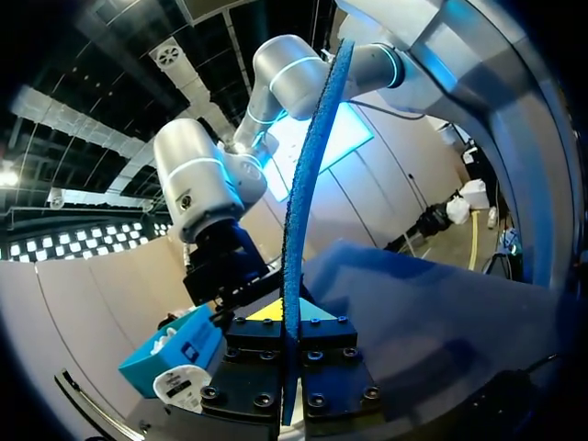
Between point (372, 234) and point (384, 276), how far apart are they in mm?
1846

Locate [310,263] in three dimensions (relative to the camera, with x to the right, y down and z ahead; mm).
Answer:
(91, 187, 935)

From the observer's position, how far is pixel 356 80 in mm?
287

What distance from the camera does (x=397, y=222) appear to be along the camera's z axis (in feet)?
6.782

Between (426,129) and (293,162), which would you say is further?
(426,129)

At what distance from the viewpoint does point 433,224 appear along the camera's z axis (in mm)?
1752

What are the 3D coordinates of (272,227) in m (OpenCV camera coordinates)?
(-0.235, 0.029, 2.288)

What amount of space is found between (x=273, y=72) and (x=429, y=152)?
8.240 ft

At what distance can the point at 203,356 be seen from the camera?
450 mm

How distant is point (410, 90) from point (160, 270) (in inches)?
117.20

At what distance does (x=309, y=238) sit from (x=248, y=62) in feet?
14.053

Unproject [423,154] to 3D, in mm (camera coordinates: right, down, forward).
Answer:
(1648, -885, 1930)

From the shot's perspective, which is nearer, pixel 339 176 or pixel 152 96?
pixel 339 176

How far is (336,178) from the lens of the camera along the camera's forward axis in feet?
6.875

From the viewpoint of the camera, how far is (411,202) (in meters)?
2.031

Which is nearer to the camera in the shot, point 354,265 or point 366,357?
point 366,357

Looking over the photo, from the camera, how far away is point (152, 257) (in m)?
2.171

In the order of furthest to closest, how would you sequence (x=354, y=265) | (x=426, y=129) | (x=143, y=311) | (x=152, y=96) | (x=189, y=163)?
(x=152, y=96) > (x=426, y=129) > (x=143, y=311) > (x=354, y=265) > (x=189, y=163)

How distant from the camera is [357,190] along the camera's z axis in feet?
6.843

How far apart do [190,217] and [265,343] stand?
0.585ft

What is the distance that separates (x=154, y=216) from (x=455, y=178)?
317.18 inches

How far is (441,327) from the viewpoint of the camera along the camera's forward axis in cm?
17.9

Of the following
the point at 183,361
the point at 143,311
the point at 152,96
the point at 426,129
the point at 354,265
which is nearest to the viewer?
the point at 183,361
